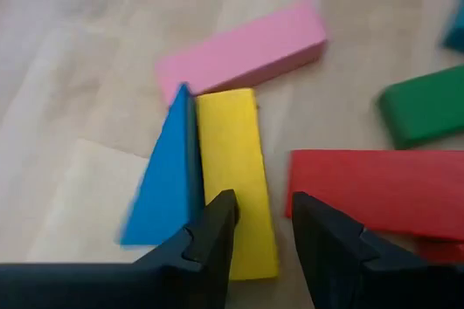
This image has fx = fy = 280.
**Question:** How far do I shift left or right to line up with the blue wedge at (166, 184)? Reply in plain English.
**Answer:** Roughly 1.3 inches to the left.

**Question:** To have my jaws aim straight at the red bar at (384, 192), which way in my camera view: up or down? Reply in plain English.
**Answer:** Shift up, then it points at the red bar at (384, 192).

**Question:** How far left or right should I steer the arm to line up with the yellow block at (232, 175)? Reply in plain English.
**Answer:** Just about 0.4 inches to the left.

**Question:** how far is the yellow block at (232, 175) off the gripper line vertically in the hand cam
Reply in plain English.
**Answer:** Should be 0.5 inches up.

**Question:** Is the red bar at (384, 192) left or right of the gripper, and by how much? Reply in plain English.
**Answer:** Close to 1.7 inches to the right.

